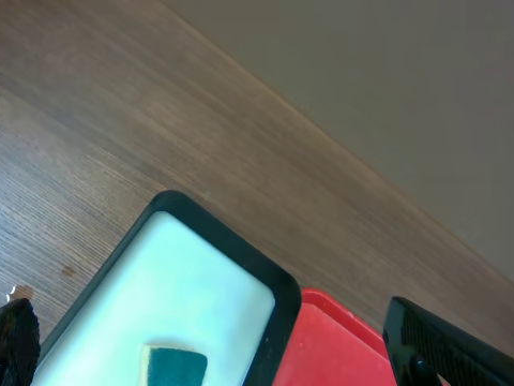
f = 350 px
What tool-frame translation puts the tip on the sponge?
1.2 inches to the left / 7.3 inches down / 5.0 inches forward
